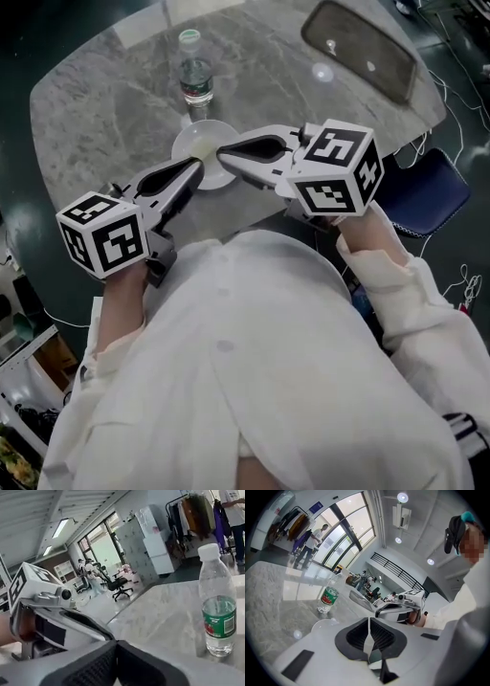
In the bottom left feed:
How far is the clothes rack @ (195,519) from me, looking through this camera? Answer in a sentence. That's 208.9 cm.
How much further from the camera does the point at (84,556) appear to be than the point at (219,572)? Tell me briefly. Roughly 450.3 cm.
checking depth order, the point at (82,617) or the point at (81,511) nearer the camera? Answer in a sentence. It looks like the point at (82,617) is nearer.
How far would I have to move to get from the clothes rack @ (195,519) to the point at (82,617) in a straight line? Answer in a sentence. It's about 279.6 cm.
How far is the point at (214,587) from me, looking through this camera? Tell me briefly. Looks like 17.4 cm.
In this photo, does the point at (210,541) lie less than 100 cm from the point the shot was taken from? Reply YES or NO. NO
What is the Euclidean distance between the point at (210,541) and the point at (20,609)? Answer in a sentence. They're about 303.3 cm apart.
